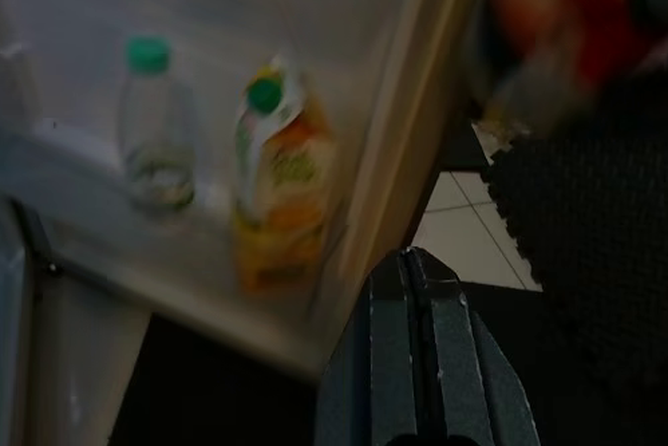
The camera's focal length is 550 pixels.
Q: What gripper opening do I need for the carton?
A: 6.7 cm.
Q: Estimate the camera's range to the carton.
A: 37.0 cm.
